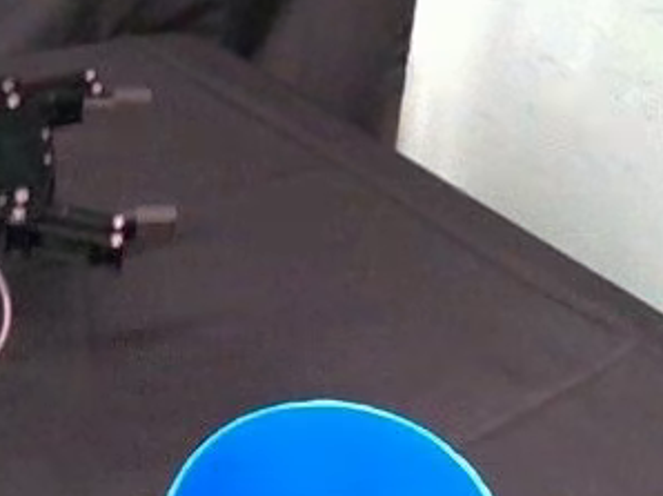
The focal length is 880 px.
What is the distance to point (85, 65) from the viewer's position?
0.810 metres

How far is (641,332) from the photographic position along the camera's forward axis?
52.6 centimetres

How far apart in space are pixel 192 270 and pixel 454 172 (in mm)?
590

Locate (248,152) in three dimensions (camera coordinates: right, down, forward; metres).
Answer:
(-0.066, -0.074, 0.685)

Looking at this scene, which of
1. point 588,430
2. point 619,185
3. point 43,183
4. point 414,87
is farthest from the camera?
point 414,87

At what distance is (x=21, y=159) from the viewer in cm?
38.0

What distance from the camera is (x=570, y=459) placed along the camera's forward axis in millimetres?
431

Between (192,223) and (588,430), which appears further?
(192,223)

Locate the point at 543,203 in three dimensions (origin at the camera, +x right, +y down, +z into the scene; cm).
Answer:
(22.8, -4.7, 97.2)

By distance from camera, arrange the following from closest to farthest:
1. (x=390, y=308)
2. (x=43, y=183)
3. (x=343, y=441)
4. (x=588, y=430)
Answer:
(x=343, y=441), (x=43, y=183), (x=588, y=430), (x=390, y=308)

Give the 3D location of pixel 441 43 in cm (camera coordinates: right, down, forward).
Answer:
(12.5, -23.4, 103.9)

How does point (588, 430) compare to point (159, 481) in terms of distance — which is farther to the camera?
point (588, 430)

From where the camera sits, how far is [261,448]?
0.560 feet

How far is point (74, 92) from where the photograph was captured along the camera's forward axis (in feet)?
1.390

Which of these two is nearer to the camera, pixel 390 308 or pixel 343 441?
pixel 343 441

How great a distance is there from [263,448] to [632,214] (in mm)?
777

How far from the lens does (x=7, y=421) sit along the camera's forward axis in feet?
1.359

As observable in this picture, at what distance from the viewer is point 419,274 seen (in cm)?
55.9

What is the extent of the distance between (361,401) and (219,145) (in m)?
0.307

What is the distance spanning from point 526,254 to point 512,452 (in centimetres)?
18.9

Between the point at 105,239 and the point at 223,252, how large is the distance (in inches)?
7.51

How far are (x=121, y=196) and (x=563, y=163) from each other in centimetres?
50.9

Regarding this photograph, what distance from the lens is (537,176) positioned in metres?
0.970
